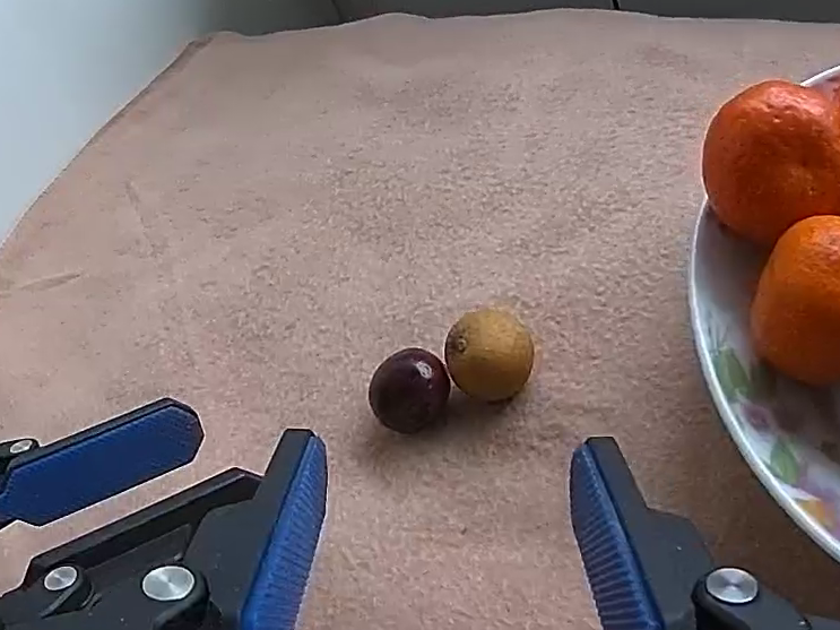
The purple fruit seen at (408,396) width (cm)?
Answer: 2.2
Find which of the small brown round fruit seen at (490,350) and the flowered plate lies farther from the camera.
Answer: small brown round fruit
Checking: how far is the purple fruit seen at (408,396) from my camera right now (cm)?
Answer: 19.3
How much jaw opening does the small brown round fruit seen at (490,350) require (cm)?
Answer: 2.4
